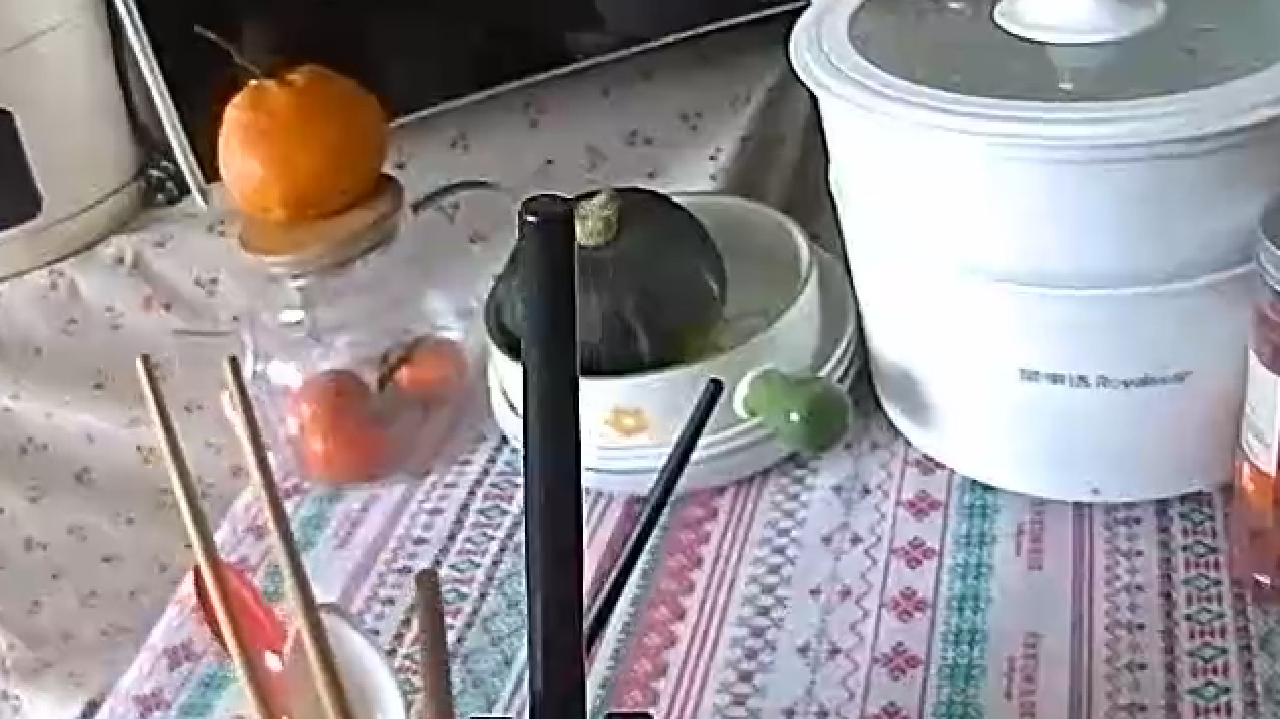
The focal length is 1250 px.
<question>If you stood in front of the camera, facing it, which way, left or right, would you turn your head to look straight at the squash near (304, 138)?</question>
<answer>right</answer>
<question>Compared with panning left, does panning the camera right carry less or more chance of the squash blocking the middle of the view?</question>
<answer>less</answer>
